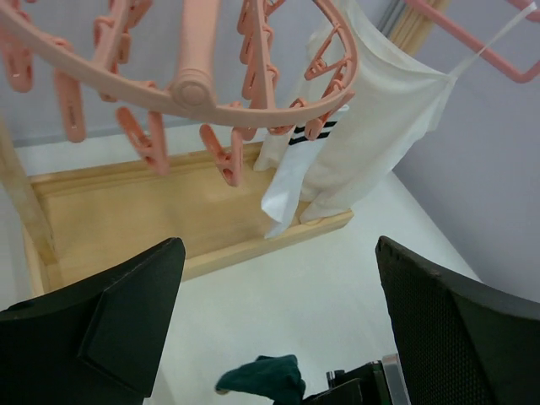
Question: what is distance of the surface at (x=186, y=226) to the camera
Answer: I'd say 618 millimeters.

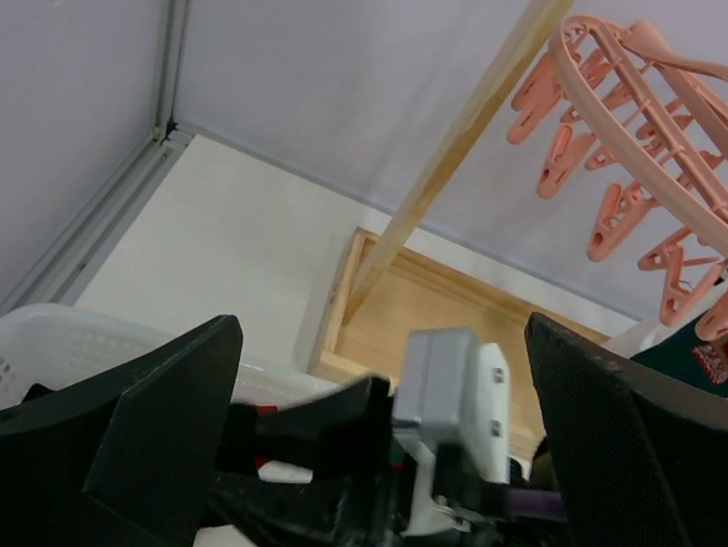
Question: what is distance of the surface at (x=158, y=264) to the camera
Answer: I'd say 612 millimeters.

